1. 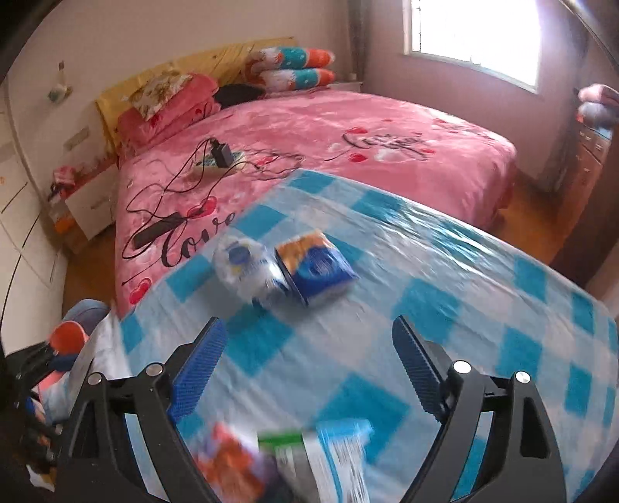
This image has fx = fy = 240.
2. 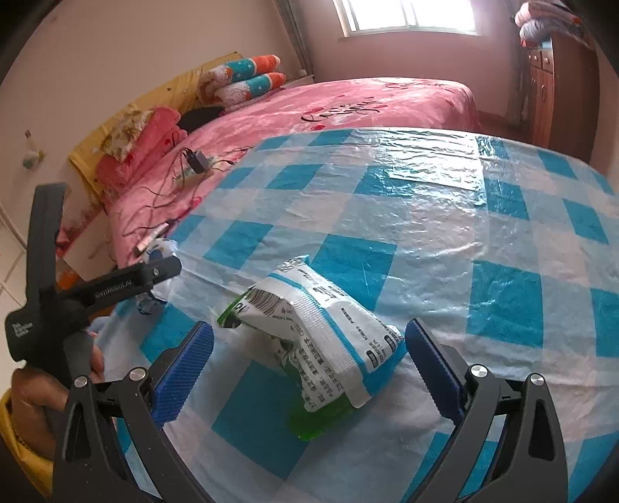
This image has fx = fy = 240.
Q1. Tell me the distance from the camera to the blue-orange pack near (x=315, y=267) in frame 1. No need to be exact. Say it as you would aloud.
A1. Twenty-two centimetres

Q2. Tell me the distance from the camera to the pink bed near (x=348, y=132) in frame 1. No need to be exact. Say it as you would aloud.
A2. Seventy-seven centimetres

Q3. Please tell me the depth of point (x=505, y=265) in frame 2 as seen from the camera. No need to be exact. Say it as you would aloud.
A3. Twelve centimetres

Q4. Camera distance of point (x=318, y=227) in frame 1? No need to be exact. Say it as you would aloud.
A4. Twenty-eight centimetres

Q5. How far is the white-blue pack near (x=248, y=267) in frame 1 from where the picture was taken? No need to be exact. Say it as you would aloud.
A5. Twenty-two centimetres

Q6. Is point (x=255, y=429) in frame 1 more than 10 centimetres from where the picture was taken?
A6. Yes

